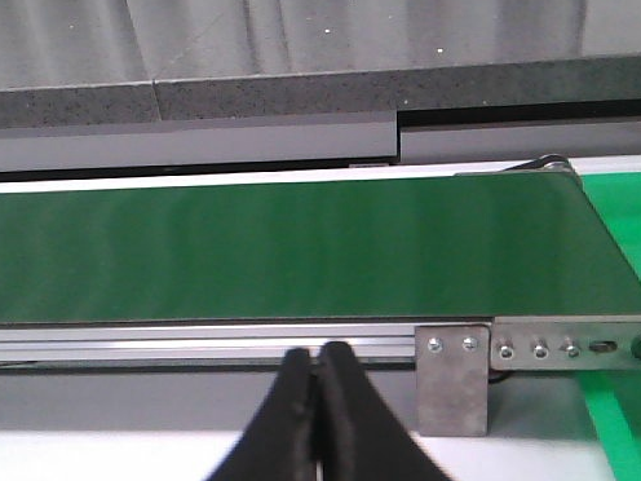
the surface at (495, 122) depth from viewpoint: 602 millimeters
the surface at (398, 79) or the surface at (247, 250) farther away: The surface at (398, 79)
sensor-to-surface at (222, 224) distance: 393 millimeters
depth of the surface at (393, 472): 74 millimeters
